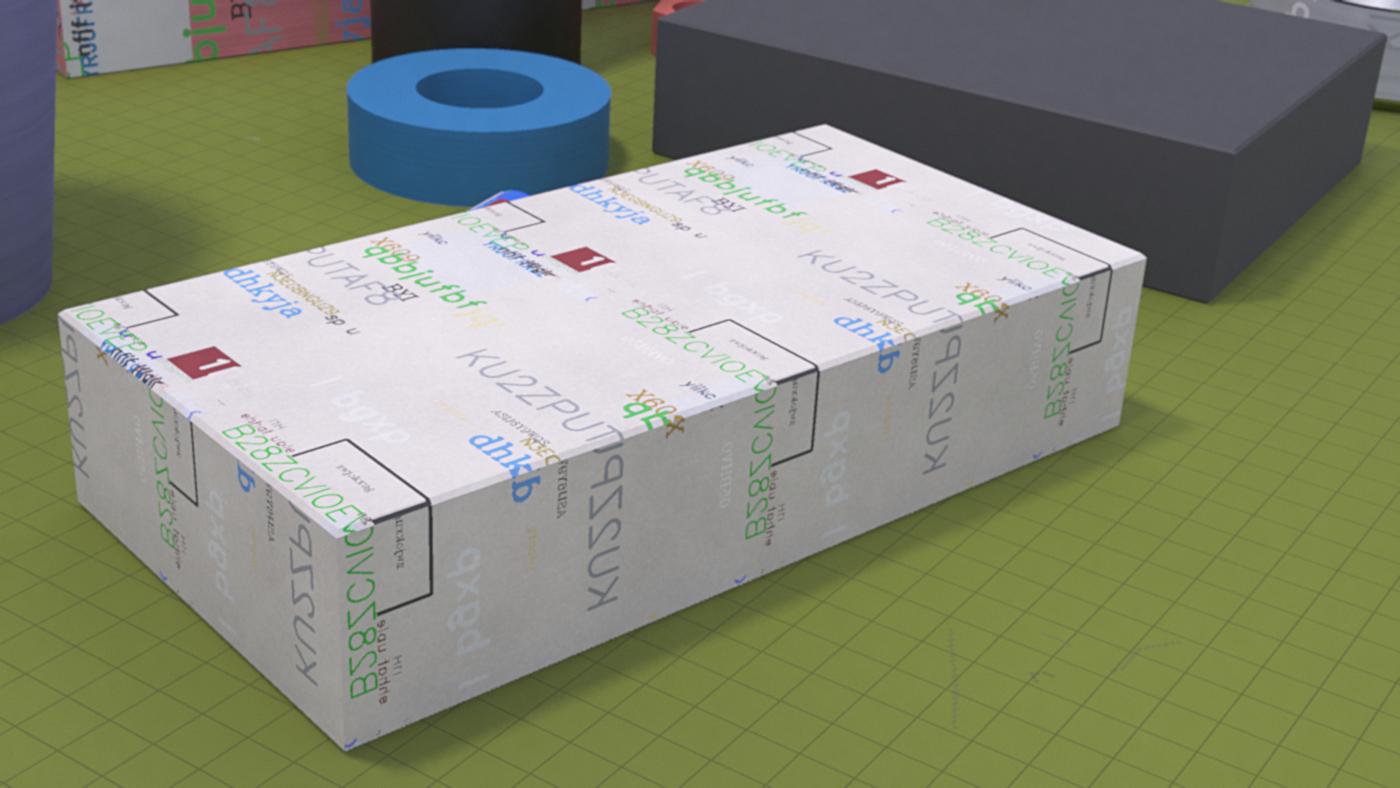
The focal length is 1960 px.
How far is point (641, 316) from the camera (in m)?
0.330
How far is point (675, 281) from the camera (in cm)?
34.4
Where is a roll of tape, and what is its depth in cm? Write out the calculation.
Location: (473, 141)
Opposite edges: (348, 128), (609, 128)
Size in the image = 609 - 348 = 261 px
Physical size ≈ 6.4 cm
Depth = focal length * physical size / size in the image = 1960 * 6.4 / 261 = 48.1 cm
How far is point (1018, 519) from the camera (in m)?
0.350
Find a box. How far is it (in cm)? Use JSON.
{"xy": [1050, 107], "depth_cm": 44.3}
